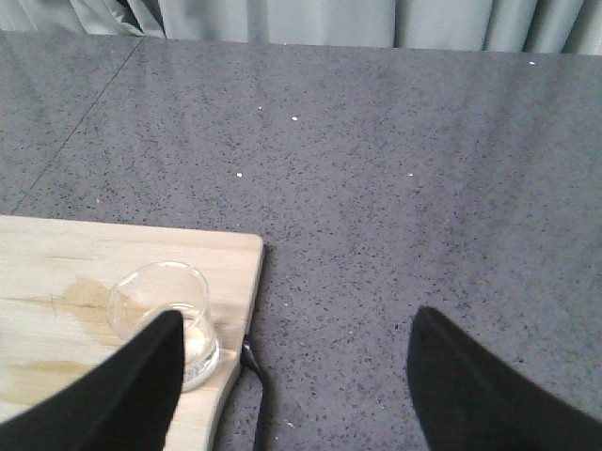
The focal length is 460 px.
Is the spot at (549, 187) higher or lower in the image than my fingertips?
higher
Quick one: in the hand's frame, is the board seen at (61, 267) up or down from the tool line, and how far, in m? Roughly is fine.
down 0.07 m
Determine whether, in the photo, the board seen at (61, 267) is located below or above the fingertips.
above
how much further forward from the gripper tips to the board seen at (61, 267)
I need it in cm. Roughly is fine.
around 19 cm
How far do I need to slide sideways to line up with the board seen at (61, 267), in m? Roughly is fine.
left 0.17 m
